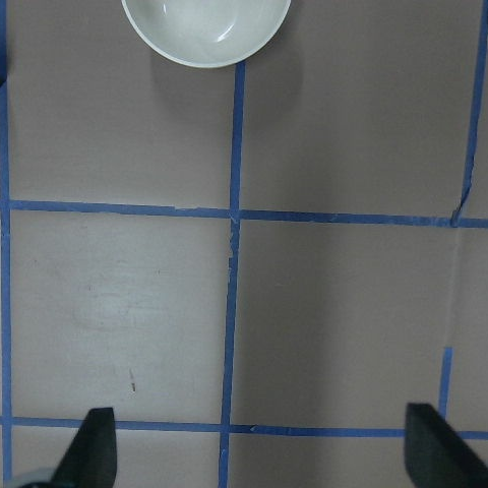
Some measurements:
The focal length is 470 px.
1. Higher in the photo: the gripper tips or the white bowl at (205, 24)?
The white bowl at (205, 24)
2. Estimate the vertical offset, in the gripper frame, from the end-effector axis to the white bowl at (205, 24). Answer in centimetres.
23.8 cm up
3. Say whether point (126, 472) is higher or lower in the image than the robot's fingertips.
Lower
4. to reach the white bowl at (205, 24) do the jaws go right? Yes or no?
No
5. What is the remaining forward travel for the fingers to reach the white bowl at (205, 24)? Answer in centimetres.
32.9 cm
